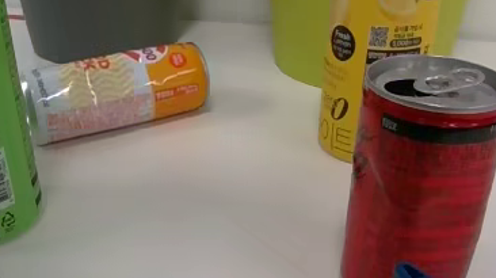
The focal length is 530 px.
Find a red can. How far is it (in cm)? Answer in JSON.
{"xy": [423, 183], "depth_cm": 19.2}
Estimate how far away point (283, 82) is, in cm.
47.1
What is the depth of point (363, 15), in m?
0.299
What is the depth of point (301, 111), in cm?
41.7
